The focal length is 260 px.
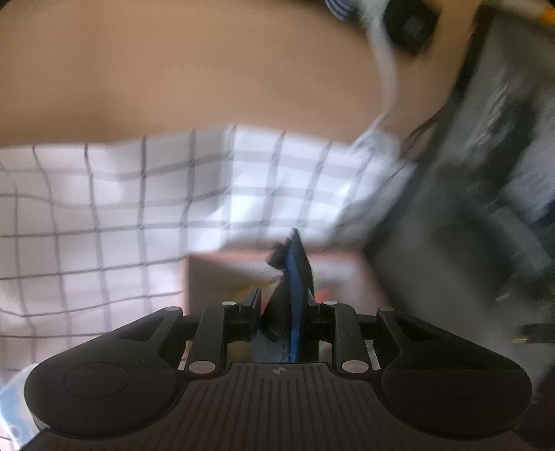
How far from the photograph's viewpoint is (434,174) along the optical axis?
24.4 cm

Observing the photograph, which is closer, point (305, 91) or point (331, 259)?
point (305, 91)

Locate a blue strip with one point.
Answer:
(295,295)

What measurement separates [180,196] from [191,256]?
56 mm

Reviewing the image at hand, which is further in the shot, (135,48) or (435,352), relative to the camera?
(135,48)

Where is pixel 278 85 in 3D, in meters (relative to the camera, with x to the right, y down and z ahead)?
(-0.001, -0.132, 0.218)

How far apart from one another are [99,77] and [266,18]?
14.8cm

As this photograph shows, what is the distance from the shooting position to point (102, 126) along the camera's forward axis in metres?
0.170

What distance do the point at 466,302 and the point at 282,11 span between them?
1.115 ft

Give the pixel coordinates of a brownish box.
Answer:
[222, 274]

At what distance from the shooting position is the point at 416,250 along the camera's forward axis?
0.911ft

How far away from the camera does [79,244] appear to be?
7.67 inches

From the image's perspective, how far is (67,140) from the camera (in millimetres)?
158

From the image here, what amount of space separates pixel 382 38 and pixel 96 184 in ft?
0.802

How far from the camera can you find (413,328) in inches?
3.03

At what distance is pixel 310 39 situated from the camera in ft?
0.644

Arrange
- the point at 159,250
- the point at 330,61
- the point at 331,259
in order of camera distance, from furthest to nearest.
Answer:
1. the point at 331,259
2. the point at 159,250
3. the point at 330,61

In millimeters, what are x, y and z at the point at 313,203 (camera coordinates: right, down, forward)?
(39, -27, 296)

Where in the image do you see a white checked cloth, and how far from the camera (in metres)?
(104, 208), 0.193 metres

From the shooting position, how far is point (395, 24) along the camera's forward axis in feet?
0.615
